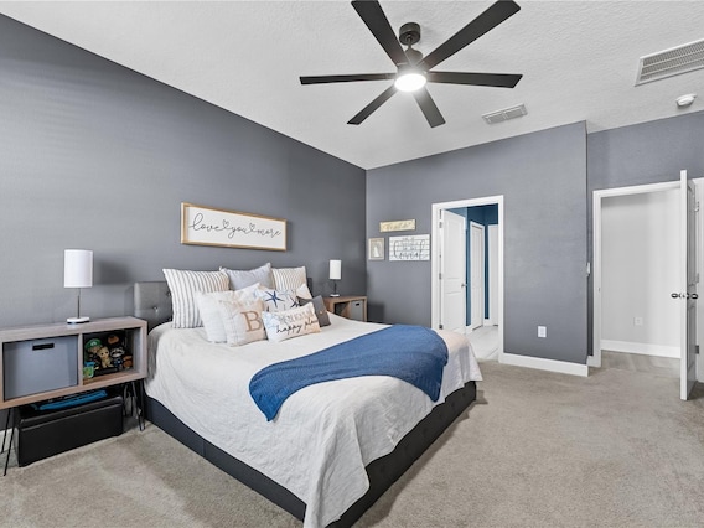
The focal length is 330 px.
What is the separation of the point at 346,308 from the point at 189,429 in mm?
2570

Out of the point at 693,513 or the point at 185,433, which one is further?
the point at 185,433

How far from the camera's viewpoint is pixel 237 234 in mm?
3510

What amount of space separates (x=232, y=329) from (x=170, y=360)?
438mm

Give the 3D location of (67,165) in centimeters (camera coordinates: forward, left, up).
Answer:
(241, 209, 73)

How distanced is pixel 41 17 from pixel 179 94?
0.98 m

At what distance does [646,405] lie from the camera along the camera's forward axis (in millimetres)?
2811

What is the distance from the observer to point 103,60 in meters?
2.59

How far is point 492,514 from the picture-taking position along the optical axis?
157 cm

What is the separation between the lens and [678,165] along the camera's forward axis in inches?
140

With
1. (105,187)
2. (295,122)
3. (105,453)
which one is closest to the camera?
(105,453)

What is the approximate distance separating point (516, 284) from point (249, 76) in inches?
146

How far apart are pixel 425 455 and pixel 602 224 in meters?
4.63

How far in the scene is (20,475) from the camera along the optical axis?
73.9 inches

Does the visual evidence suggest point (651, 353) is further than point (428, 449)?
Yes

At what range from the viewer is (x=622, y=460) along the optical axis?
2.01 metres

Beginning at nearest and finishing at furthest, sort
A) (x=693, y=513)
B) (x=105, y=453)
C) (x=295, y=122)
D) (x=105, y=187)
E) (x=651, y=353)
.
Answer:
1. (x=693, y=513)
2. (x=105, y=453)
3. (x=105, y=187)
4. (x=295, y=122)
5. (x=651, y=353)

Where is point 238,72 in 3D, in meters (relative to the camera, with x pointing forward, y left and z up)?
(2.77, 0.96, 1.62)

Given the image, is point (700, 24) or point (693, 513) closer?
point (693, 513)

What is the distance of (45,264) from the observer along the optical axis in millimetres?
2309

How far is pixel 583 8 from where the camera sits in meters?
2.07

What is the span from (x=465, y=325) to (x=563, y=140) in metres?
3.32

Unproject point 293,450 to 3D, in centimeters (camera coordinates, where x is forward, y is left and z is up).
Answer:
(144, 26, -82)
